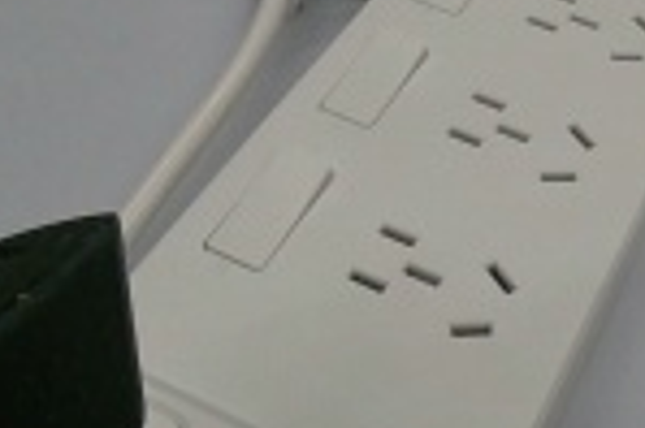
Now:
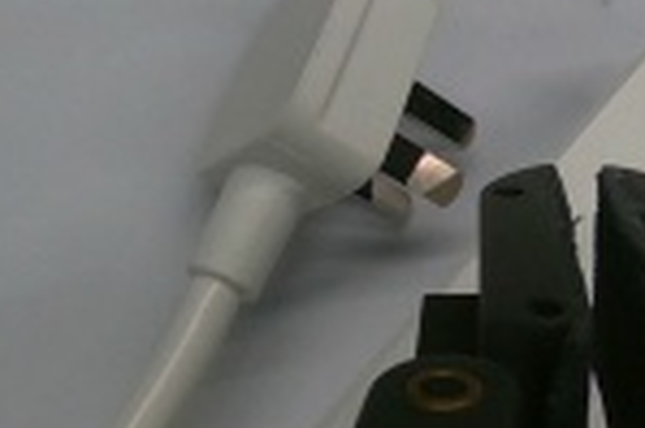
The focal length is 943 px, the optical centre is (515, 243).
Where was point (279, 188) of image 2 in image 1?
out of view
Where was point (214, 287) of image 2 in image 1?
out of view
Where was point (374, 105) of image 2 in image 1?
out of view
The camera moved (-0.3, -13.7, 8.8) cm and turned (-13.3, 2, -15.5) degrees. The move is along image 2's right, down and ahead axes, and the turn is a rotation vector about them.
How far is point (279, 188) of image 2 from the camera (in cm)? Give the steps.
Match in image 1: out of view, so can't triangulate
Estimated depth ~ 13.2 cm
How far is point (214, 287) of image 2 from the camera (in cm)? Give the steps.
Match in image 1: out of view, so can't triangulate
Estimated depth ~ 12.8 cm
